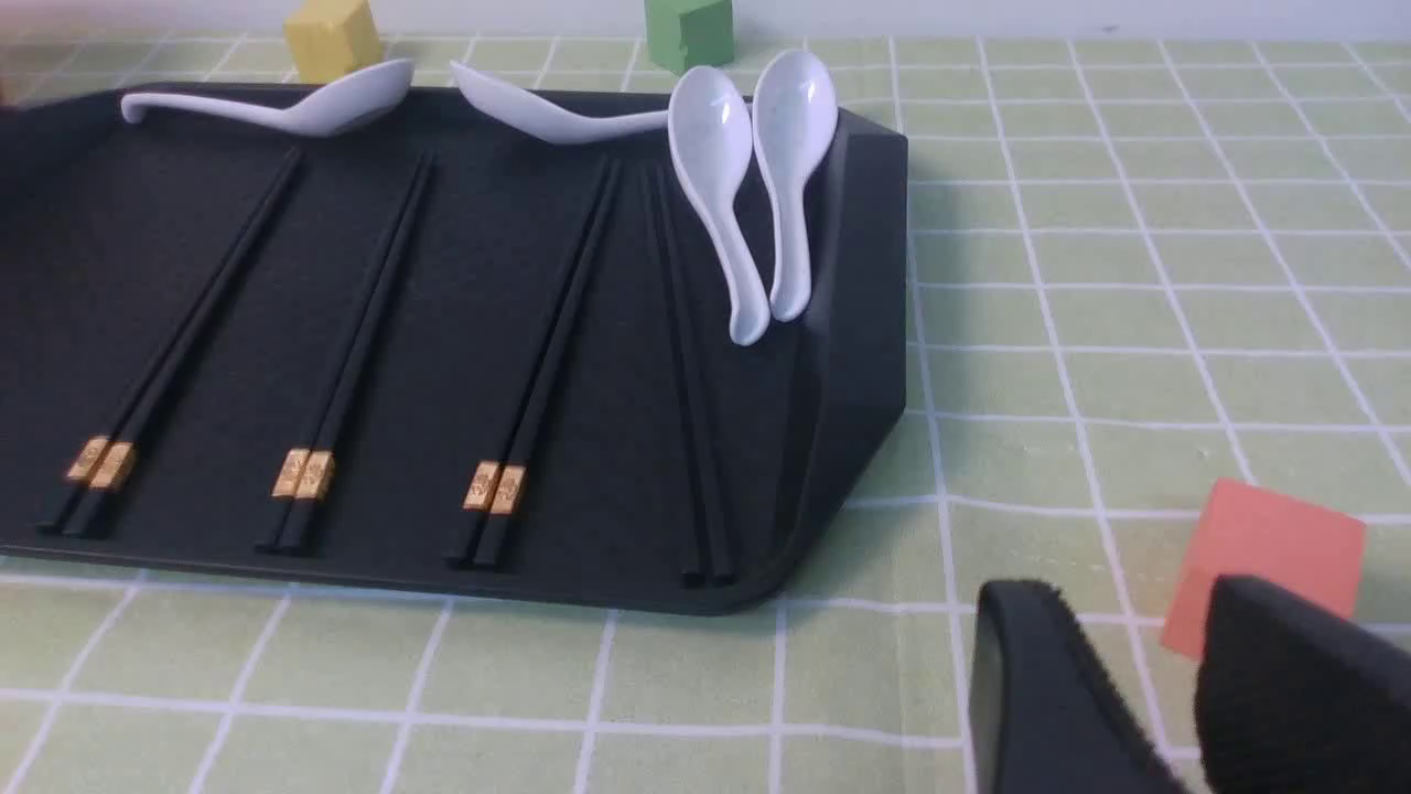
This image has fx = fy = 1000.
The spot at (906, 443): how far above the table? 0.0 cm.
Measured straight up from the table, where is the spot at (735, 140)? 2.5 cm.
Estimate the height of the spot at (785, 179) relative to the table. 1.9 cm.
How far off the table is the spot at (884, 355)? 3.0 cm.
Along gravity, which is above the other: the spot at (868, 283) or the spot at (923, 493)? The spot at (868, 283).
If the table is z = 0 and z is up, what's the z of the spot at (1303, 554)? 3.3 cm.
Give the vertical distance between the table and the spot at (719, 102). 3.7 cm.
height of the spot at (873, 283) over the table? 3.0 cm.
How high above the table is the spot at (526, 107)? 3.0 cm.
